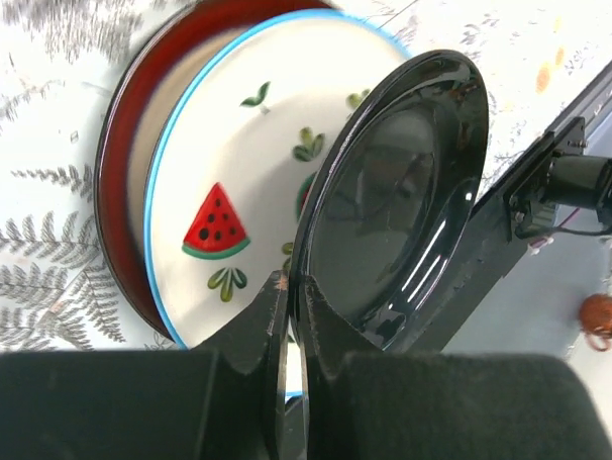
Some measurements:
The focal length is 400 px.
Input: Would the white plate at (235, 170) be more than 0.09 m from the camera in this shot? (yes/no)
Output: Yes.
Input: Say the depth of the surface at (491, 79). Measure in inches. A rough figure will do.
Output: 15 in.
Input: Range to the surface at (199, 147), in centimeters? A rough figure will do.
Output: 17 cm.
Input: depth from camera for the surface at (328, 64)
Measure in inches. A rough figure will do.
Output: 8 in.
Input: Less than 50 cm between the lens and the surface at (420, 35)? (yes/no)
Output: Yes.
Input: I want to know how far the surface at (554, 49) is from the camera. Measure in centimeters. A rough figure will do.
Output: 44 cm.
